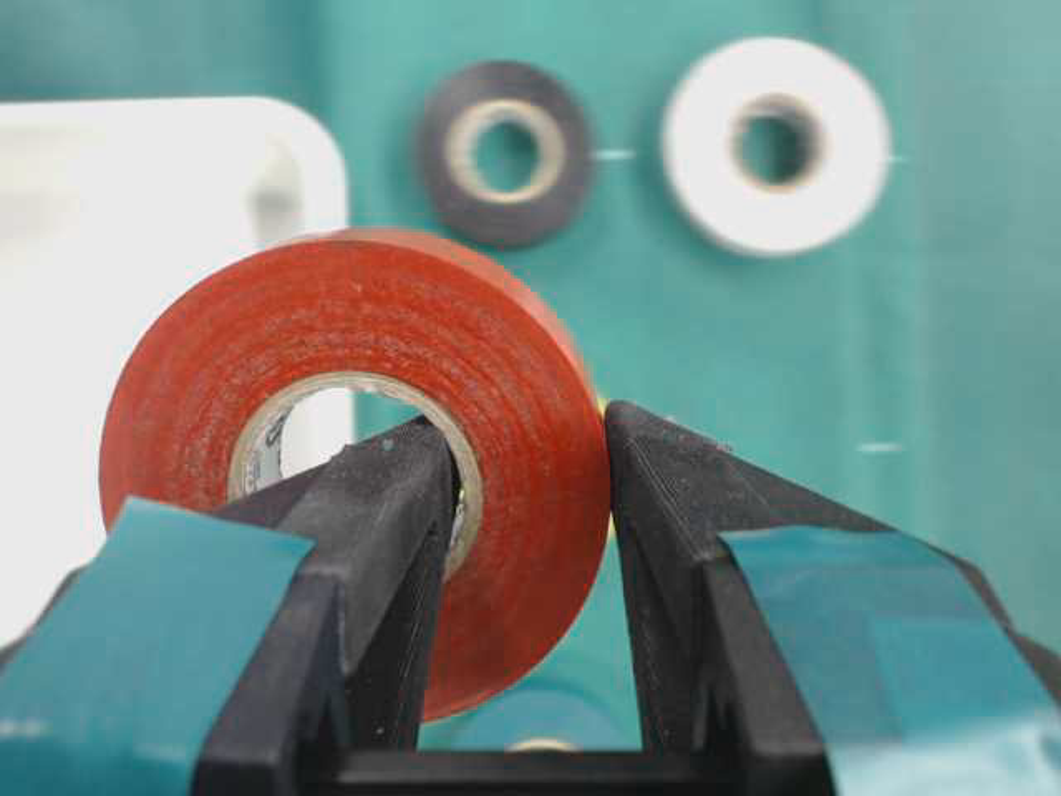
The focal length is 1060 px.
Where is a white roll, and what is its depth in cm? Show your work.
Location: (786, 78)
Endpoints: (673, 188), (877, 101)
Apparent size = sqrt((877 - 673)^2 + (188 - 101)^2) = 222 px
True size ≈ 8.1 cm
Distance = focal length * true size / apparent size = 1060 * 8.1 / 222 = 38.7 cm
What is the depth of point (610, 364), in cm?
40.3
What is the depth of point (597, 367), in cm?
40.3
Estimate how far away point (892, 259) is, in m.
0.40
